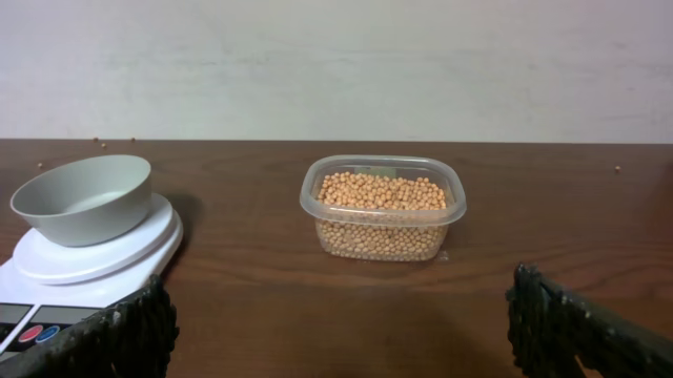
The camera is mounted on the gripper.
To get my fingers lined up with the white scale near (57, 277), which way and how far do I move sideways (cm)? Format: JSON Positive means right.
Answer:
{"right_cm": -24.1}
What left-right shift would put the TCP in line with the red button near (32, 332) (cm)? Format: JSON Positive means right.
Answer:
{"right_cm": -23.9}
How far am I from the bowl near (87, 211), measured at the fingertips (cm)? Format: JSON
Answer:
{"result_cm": 29.3}
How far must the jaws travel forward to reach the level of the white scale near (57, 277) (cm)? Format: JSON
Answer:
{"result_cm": 16.1}
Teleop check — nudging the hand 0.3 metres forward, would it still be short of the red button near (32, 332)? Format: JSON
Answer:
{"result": false}
